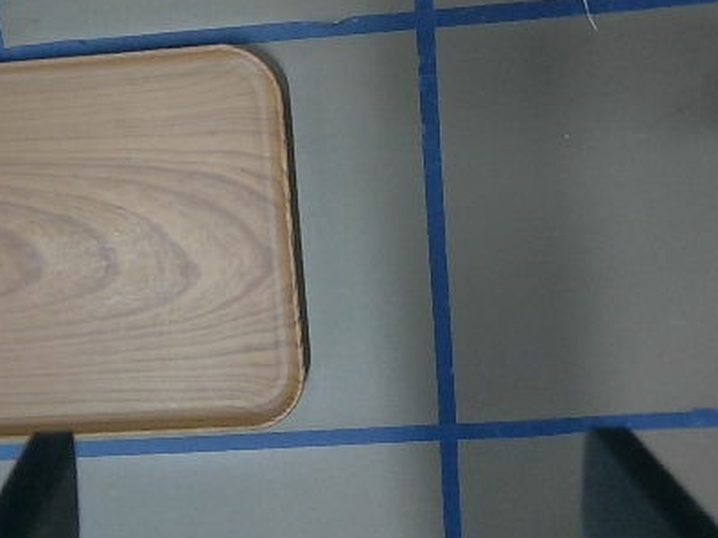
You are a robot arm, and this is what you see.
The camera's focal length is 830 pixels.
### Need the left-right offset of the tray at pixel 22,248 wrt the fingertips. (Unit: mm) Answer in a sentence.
Taken left-right from the claw, the tray at pixel 22,248 is located 153 mm to the left.

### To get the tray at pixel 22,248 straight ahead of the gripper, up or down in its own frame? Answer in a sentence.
For pointing at the tray at pixel 22,248, the required vertical shift in the gripper's own frame is down.

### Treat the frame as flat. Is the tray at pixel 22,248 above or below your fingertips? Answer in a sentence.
In the frame, the tray at pixel 22,248 is above the fingertips.

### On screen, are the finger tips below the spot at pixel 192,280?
Yes.

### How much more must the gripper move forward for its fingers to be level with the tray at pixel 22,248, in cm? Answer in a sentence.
In the pointing direction, the distance still to close between the jaws and the tray at pixel 22,248 is 32.8 cm.

